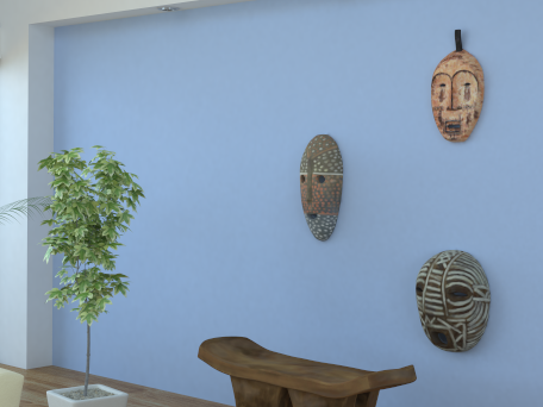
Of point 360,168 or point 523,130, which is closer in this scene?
point 523,130

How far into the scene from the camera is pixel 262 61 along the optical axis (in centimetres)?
560

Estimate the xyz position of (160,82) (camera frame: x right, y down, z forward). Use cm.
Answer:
(-65, -71, 614)

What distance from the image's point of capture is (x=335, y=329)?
5313mm

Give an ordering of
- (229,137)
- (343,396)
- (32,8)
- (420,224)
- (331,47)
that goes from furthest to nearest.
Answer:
(32,8), (229,137), (331,47), (420,224), (343,396)

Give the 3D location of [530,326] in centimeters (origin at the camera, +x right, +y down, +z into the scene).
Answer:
(112, 53, 460)

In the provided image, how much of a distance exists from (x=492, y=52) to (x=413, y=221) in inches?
34.2

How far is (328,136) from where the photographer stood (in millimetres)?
5294

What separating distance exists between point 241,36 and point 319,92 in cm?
64

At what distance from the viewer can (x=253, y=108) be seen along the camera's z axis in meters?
5.65

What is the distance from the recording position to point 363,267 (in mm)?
5186

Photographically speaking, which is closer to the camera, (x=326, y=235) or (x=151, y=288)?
(x=326, y=235)

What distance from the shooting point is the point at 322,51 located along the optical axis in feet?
17.5

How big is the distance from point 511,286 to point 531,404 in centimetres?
51

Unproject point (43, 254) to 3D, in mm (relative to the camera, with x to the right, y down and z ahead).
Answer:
(-1473, 326, 6804)

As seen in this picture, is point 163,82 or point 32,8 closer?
point 163,82

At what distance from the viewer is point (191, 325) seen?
601 cm

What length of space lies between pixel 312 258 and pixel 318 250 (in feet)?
0.19

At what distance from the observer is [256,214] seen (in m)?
5.65

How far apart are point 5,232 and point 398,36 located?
10.3 ft

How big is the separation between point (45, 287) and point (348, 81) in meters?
2.70

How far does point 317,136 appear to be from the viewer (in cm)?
531

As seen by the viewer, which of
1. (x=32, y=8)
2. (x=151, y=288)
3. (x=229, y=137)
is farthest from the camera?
(x=32, y=8)
